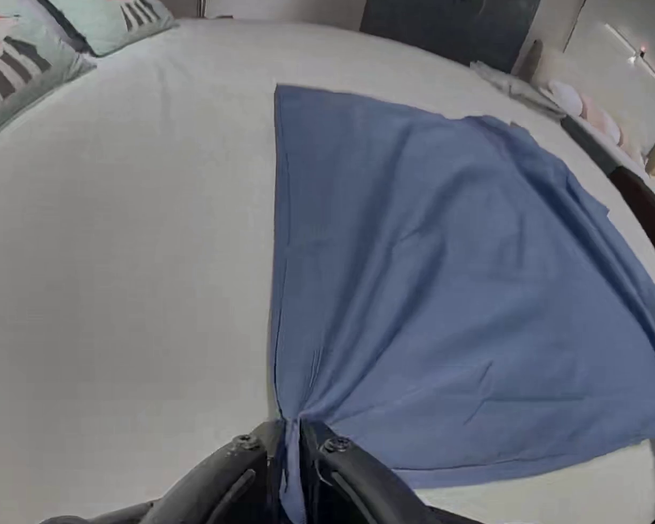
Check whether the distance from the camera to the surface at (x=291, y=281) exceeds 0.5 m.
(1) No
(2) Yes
(1) No
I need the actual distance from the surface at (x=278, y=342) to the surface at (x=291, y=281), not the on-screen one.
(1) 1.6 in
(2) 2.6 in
(1) 1.6 in
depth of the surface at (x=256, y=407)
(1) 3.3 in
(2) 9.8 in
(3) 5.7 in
(3) 5.7 in
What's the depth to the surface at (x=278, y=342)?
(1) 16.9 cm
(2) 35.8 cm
(1) 16.9 cm
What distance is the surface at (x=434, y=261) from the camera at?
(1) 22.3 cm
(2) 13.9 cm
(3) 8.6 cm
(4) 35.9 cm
(1) 22.3 cm
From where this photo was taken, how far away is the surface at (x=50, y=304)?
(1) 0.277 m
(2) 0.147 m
(2) 0.147 m
